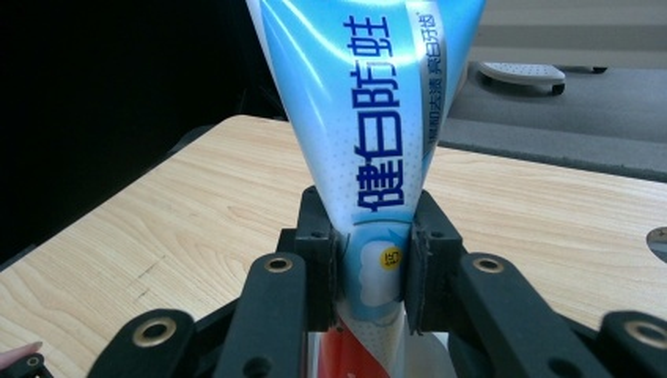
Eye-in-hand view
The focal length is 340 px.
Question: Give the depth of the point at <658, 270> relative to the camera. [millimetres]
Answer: Approx. 248 millimetres.

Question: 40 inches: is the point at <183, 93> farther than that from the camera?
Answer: Yes.

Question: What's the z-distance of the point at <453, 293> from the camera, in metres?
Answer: Approx. 0.074 metres.

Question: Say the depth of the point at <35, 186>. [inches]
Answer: Approx. 44.6 inches.

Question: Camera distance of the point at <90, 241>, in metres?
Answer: Approx. 0.361 metres.

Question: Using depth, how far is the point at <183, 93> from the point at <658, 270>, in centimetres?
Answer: Approx. 162.4 centimetres.

